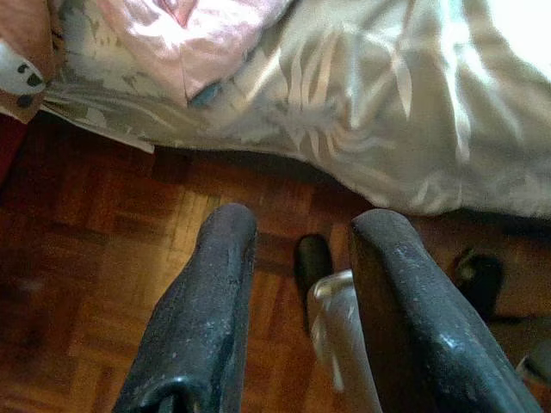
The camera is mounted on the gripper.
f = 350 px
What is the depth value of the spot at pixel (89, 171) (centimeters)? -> 71.2
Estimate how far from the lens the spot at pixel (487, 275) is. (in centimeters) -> 67.0
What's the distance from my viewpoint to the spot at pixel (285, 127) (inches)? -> 13.6
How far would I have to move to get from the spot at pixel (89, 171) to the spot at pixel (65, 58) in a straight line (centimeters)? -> 46.0
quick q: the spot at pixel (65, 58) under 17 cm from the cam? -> no
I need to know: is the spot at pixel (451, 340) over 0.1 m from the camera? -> no
